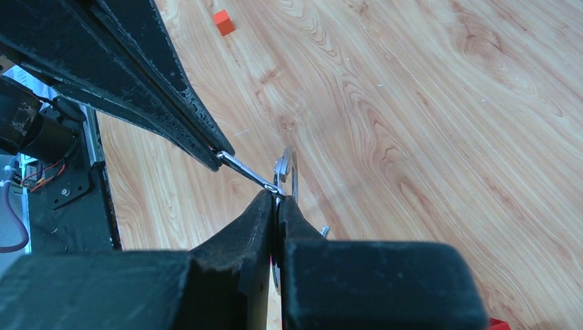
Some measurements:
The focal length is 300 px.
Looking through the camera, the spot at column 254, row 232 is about 9.4 cm away.
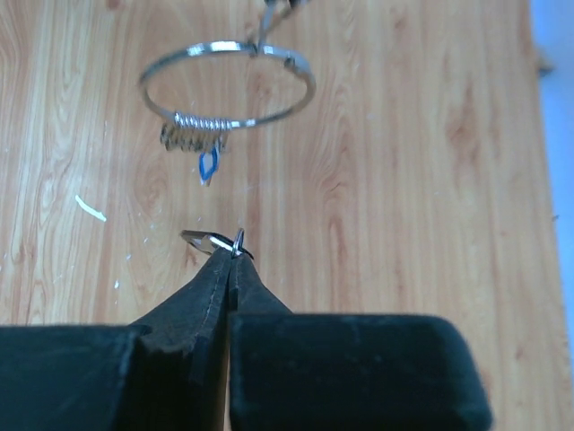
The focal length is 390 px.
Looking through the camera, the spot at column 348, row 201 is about 43.9 cm away.
